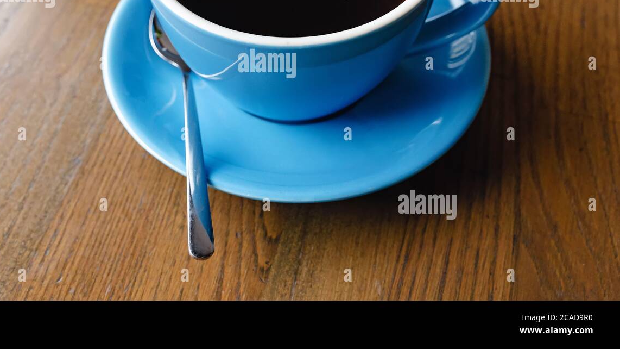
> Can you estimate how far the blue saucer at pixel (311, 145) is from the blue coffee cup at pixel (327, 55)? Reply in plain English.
I'd say 0.047 meters.
